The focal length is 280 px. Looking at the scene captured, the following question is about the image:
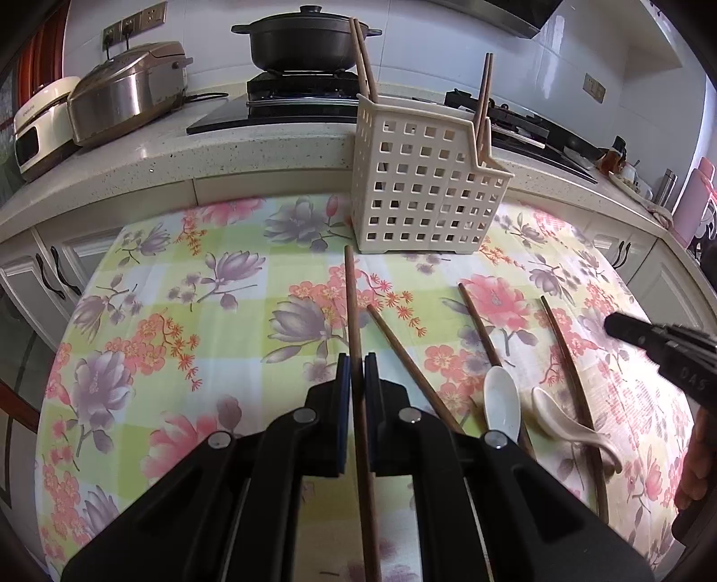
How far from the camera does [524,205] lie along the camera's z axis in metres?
0.38

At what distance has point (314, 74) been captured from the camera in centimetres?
38.1

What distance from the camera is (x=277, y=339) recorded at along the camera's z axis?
7.91 inches

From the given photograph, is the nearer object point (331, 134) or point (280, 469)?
point (280, 469)

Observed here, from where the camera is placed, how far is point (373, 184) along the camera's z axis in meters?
0.22

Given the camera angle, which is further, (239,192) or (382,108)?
(239,192)

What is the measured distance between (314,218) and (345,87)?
11.59 inches

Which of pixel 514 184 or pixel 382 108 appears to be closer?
pixel 382 108

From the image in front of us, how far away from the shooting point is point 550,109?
0.72m

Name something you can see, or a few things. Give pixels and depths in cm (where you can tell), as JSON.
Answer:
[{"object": "black pot", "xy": [305, 45]}, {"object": "basket", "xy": [426, 193], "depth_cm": 23.0}, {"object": "counter", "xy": [152, 170], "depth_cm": 23.1}, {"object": "rice cooker", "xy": [126, 90]}]

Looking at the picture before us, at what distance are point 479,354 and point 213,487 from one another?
209mm

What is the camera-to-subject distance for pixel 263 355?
190 millimetres

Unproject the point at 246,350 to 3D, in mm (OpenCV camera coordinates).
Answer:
(-82, 41, 191)

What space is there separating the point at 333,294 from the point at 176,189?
0.26 m

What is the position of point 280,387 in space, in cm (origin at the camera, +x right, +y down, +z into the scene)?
(-5.2, 6.3, 17.5)

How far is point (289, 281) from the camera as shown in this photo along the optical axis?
0.796ft

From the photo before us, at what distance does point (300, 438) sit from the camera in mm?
71

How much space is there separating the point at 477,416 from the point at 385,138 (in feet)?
0.71
